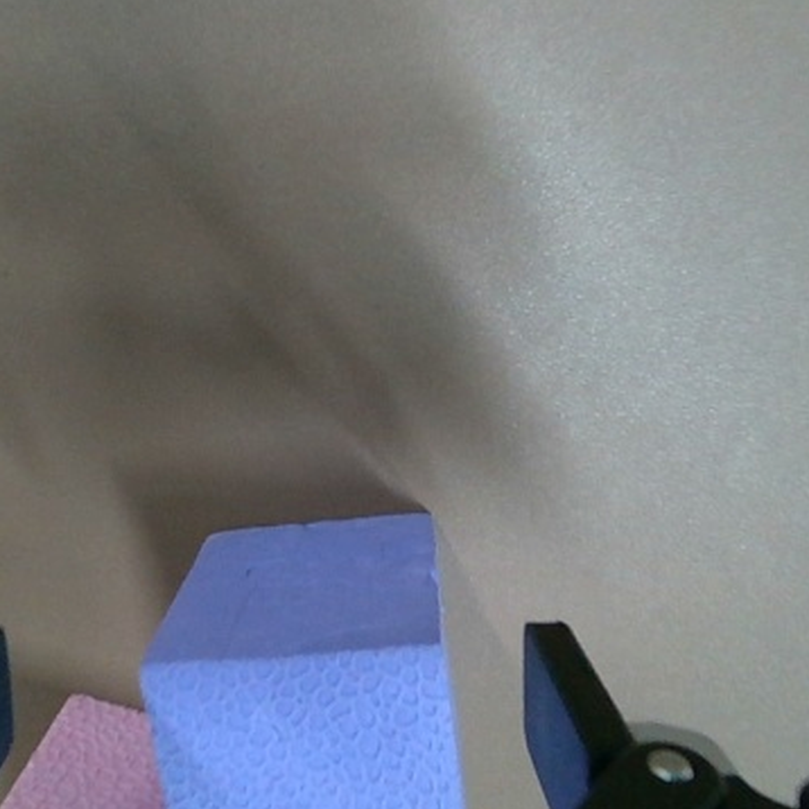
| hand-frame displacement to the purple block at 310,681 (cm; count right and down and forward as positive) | 0.8, 0.4, -0.8 |
